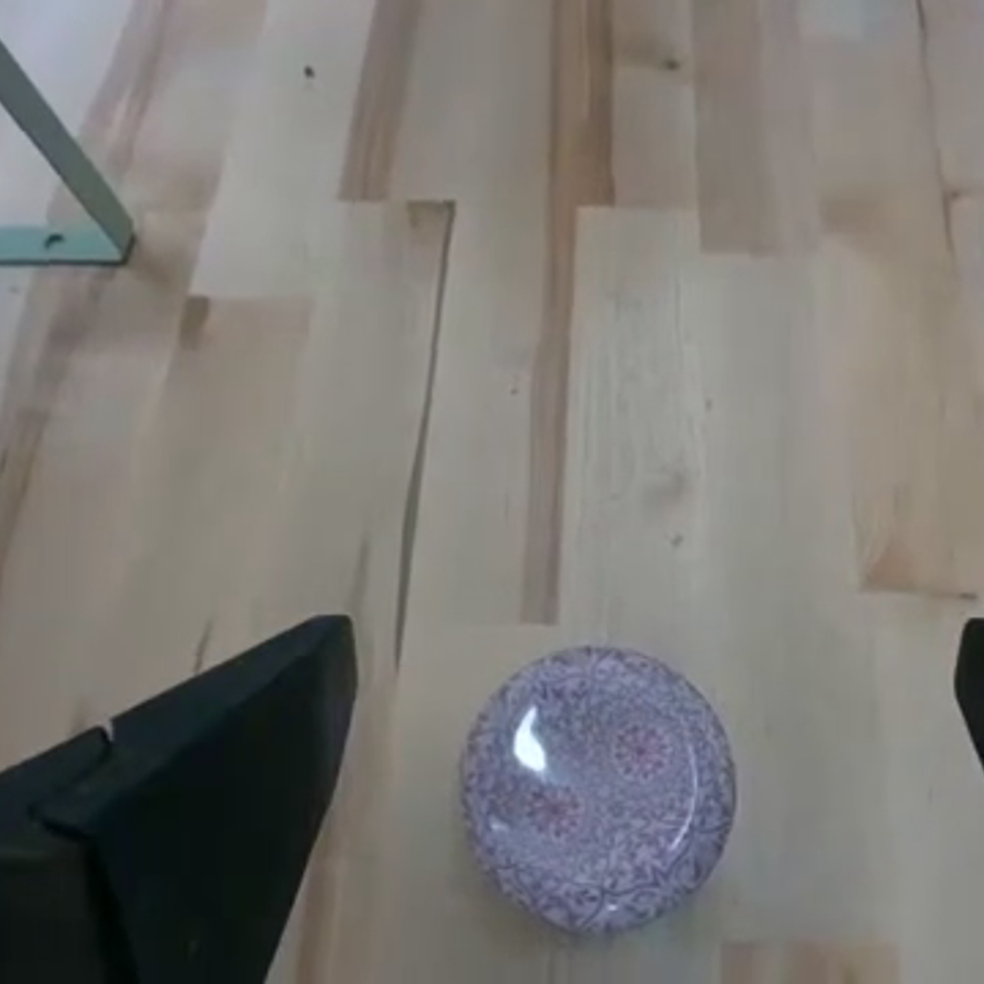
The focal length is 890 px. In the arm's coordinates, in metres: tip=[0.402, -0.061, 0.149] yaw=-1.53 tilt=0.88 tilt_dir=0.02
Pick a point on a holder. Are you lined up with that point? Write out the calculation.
Holder: at (597, 783)
Spot straight below the gripper: (619, 809)
Offset right in the picture ~ -0.005 m
Offset up in the picture ~ 0.005 m
Picture right, in the arm's axes = (cos(yaw), sin(yaw)) = (cos(-1.53), sin(-1.53)) = (0.041, -0.999)
Picture up, in the arm's axes = (-sin(yaw), cos(yaw)) = (0.999, 0.041)
Move = offset right * picture right + offset up * picture up = -0.005 * (0.041, -0.999) + 0.005 * (0.999, 0.041) = (0.005, 0.005) m
New position = tip + move = (0.402, -0.061) + (0.005, 0.005) = (0.407, -0.056) m
Distance to move = sqrt(0.005**2 + 0.005**2) = 0.007 m
Lined up (within 0.02 m)? 0.007 < 0.02, so yes
